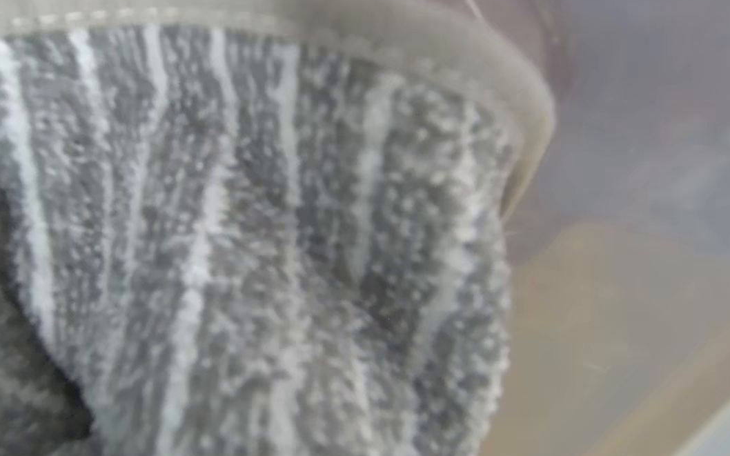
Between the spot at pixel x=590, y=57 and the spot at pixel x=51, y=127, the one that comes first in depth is the spot at pixel x=51, y=127.
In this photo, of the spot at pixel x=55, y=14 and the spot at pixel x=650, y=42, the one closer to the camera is the spot at pixel x=55, y=14.
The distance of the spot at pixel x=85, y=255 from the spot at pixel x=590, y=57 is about 14.9 cm.
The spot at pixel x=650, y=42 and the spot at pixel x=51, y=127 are 17.2 cm apart.
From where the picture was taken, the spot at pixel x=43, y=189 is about 5.7 cm away.
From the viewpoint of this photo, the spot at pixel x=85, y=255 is 5.7 cm away.
